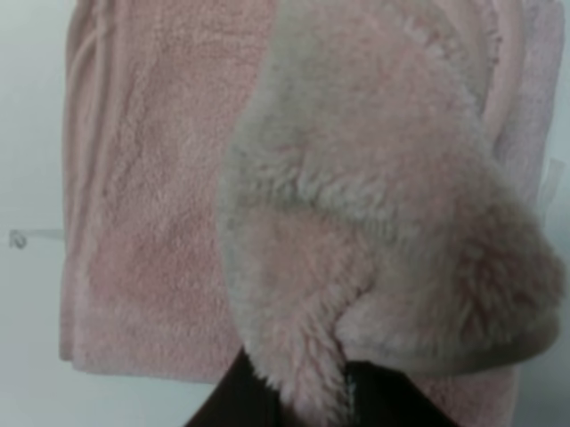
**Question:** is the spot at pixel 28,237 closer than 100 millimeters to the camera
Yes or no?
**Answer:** no

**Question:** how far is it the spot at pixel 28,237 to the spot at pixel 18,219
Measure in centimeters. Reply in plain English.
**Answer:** The actual distance between the spot at pixel 28,237 and the spot at pixel 18,219 is close to 0.8 centimeters.

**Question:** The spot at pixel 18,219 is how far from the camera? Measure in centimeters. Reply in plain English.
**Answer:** The z-distance from the camera to the spot at pixel 18,219 is 20.6 centimeters.

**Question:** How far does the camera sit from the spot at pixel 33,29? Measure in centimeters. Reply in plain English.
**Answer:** The spot at pixel 33,29 is at a depth of 19.3 centimeters.

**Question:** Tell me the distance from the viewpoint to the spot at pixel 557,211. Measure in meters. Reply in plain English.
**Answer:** The depth of the spot at pixel 557,211 is 0.243 meters.

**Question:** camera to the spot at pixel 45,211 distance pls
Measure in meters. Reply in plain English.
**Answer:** Relative to the camera, the spot at pixel 45,211 sits at a depth of 0.206 meters.

